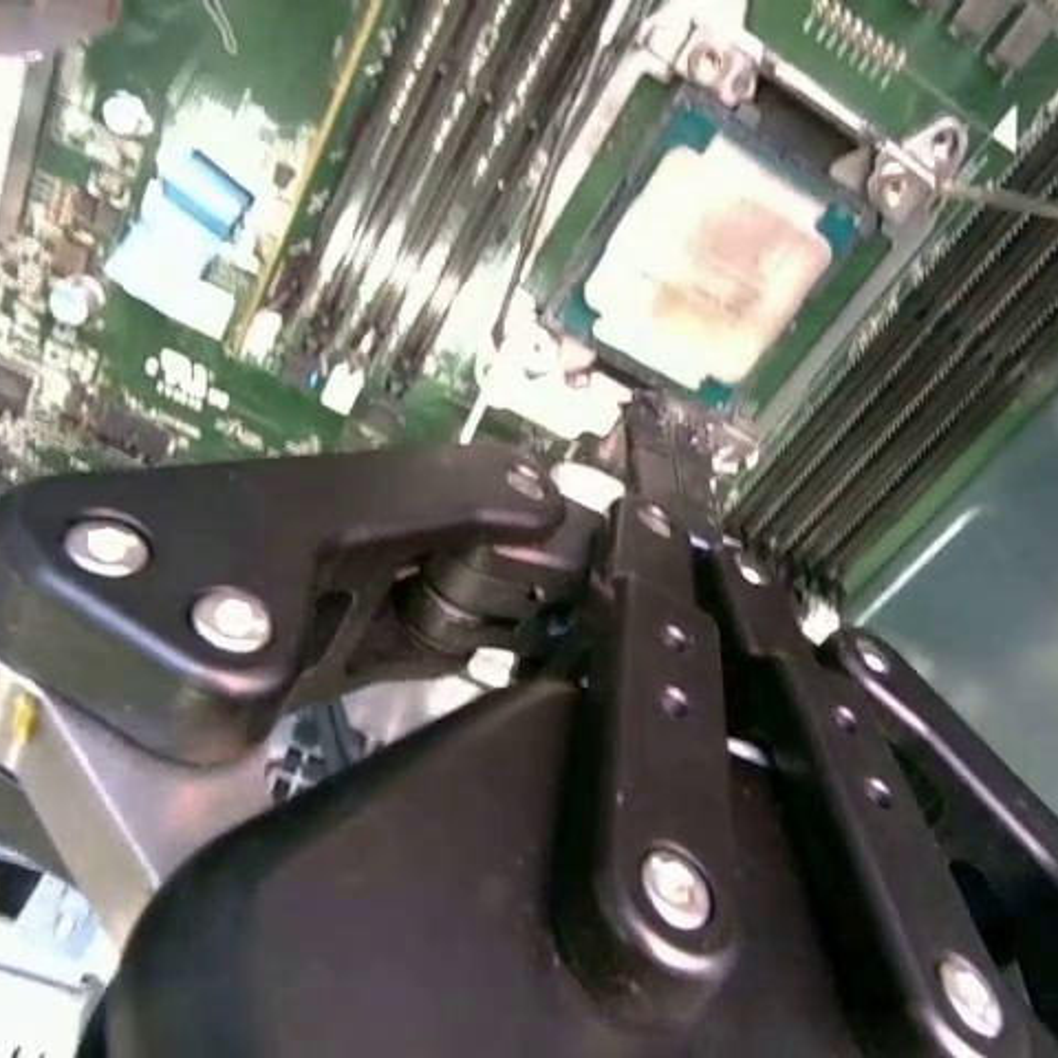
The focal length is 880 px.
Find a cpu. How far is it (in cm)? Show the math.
Pixel: (726, 252)
Edge pixels: (641, 363), (773, 173)
Apparent size = √((773 − 641)² + (363 − 173)²) = 231 px
Physical size ≈ 4.8 cm
Distance from the camera = focal length × physical size / apparent size = 880 × 4.8 / 231 = 18.3 cm
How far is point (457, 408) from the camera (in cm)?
21.7
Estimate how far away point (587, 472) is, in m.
0.14
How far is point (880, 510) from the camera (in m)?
0.23
